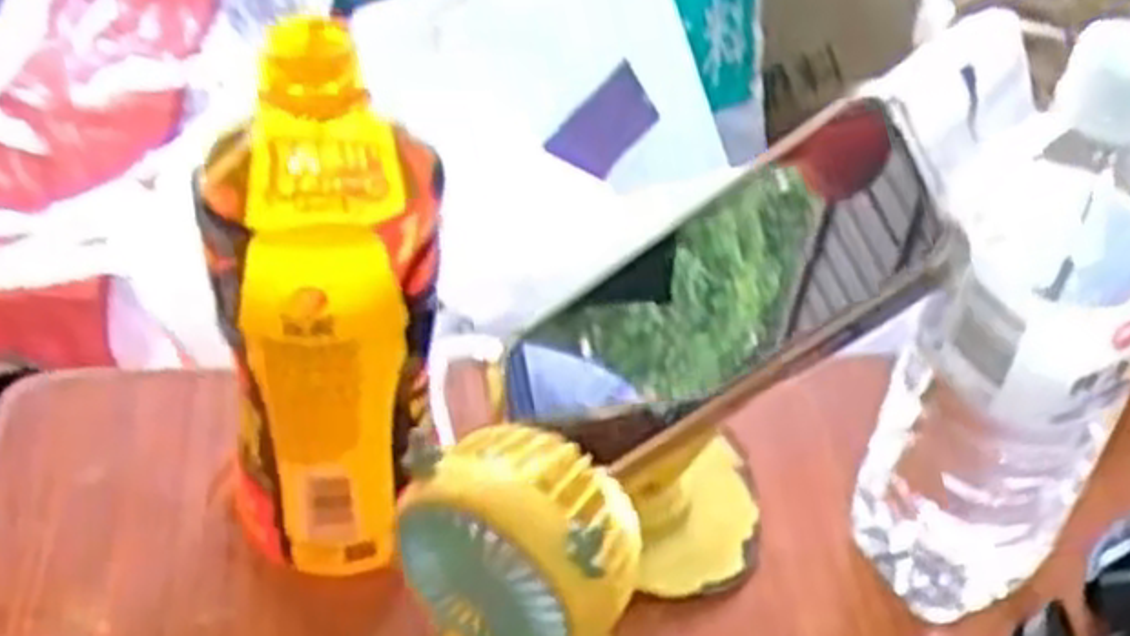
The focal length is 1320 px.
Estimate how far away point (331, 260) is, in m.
0.379
